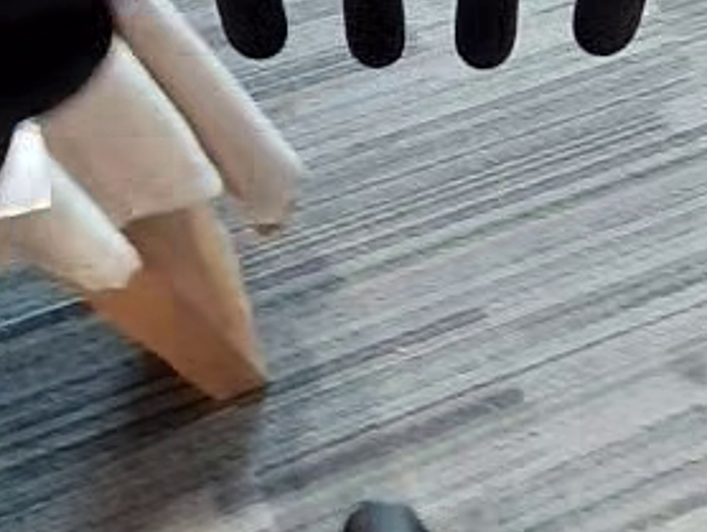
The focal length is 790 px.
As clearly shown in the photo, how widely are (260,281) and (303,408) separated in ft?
0.34

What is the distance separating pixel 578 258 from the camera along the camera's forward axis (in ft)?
1.93

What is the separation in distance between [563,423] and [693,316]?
0.412ft

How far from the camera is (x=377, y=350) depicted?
584mm

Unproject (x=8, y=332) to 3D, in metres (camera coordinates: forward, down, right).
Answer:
(0.634, 0.047, -0.246)

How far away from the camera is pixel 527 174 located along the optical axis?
624mm

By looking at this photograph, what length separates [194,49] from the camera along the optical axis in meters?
0.36

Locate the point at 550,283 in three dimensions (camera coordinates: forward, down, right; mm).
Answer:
(582, 14, 147)

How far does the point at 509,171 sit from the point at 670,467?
0.834ft

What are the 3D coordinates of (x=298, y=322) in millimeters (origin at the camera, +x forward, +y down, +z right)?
(604, 41, -38)

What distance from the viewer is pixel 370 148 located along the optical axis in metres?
0.66

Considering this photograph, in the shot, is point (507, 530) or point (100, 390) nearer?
point (507, 530)

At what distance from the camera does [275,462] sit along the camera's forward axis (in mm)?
566

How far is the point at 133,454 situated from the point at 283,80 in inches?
12.57

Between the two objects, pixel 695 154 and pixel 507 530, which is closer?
pixel 507 530

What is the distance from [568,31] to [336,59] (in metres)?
0.20

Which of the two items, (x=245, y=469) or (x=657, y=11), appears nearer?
(x=245, y=469)

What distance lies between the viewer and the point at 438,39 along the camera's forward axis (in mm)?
686

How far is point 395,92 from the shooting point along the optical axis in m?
0.67

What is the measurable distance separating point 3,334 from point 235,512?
223 millimetres

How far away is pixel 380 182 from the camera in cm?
64.2
